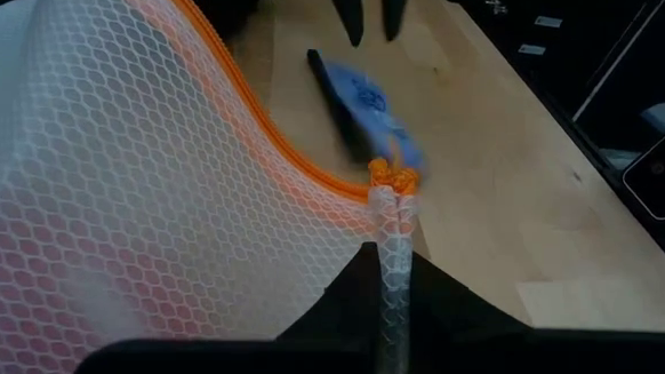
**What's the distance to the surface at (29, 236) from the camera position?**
0.107 meters.

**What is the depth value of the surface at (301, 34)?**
0.357 meters.

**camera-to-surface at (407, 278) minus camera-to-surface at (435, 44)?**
-0.318 meters.

